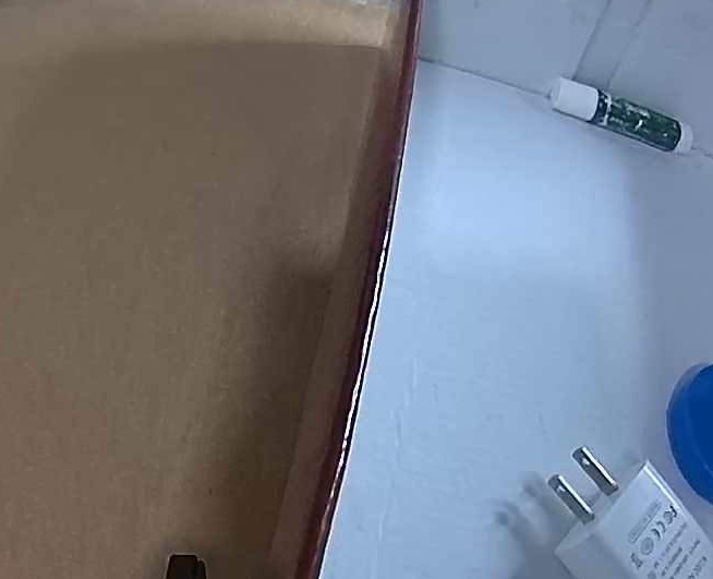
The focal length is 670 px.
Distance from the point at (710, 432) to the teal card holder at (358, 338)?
teal card holder not visible

Where in the image do you see a green tube, and how far from the camera (in mm)?
(618, 113), 287 mm

The point at (5, 564) is how far from the camera?
154 mm

Point to a white plug charger, then give the depth in mm.
(640, 544), 165 mm

